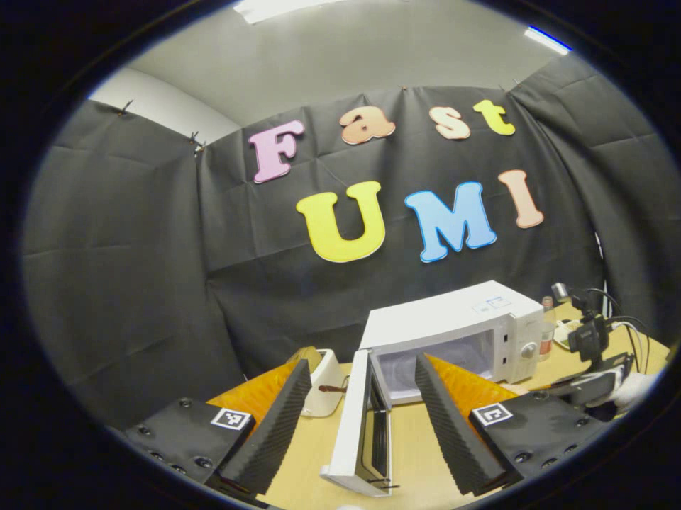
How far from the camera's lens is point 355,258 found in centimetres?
87.4

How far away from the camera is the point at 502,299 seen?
462 millimetres

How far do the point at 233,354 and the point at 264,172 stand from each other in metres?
0.960

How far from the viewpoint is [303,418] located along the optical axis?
52.2cm

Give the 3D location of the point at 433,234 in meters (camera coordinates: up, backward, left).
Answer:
(0.097, -0.848, -0.368)

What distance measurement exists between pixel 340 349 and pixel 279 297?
340 millimetres

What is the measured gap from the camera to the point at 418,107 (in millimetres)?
891

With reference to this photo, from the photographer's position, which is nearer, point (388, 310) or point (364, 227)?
point (388, 310)

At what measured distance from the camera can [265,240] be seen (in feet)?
2.976

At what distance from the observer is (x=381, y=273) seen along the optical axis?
866mm

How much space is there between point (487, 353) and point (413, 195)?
718 mm

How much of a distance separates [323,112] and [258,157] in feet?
1.438

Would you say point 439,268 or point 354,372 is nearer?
point 354,372

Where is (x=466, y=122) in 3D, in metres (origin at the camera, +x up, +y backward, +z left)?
(0.782, -0.841, -0.627)

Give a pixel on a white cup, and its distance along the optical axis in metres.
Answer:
(323, 376), 0.552 metres

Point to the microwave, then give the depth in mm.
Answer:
(464,319), 441 mm

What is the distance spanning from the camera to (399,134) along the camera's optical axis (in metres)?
0.899

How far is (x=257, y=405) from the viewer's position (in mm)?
80
